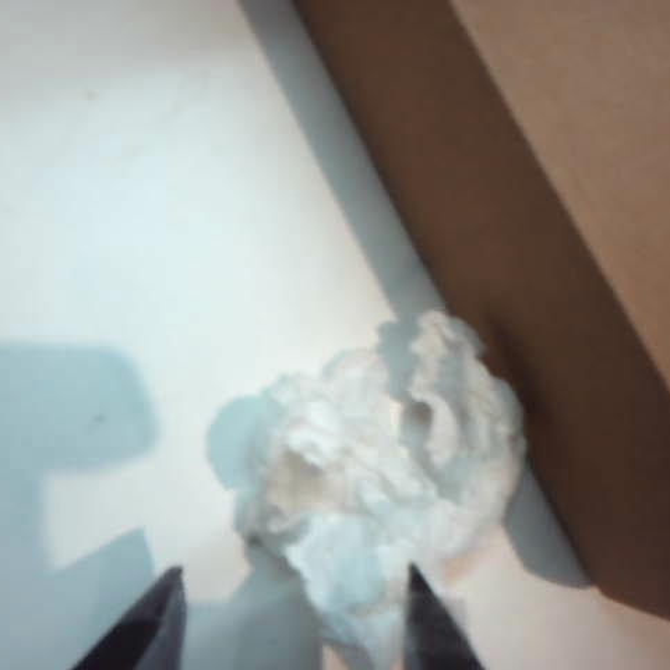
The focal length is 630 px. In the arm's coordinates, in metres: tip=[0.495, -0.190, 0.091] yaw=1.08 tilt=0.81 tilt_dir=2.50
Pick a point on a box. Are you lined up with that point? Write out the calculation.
Box: at (582, 159)
Going straight down, the gripper lands at: (286, 579)
Gap right in the image ~ 0.075 m
Gap up in the image ~ 0.107 m
Image right, in the arm's axes = (cos(yaw), sin(yaw)) = (cos(1.08), sin(1.08)) = (0.471, 0.882)
Image up, in the arm's axes = (-sin(yaw), cos(yaw)) = (-0.882, 0.471)
Move = gap right * image right + gap up * image up = 0.075 * (0.471, 0.882) + 0.107 * (-0.882, 0.471) = (-0.059, 0.117) m
Goal = tip + move = (0.495, -0.190) + (-0.059, 0.117) = (0.436, -0.073) m
Length of the move = sqrt((-0.059)**2 + 0.117**2) = 0.131 m
Lined up (within 0.02 m)? 0.131 >= 0.02, so no
